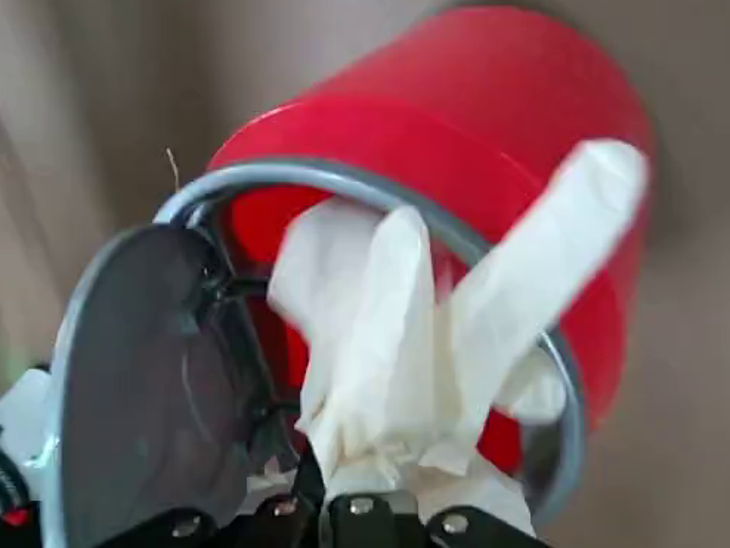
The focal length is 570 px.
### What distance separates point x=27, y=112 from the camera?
It's about 527 mm away.

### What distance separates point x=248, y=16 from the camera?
It's about 373 mm away.

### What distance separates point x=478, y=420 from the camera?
It's about 134 mm away.

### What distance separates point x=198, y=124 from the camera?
It's about 442 mm away.

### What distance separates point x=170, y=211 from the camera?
It's about 188 mm away.

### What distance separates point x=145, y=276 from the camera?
It's about 172 mm away.

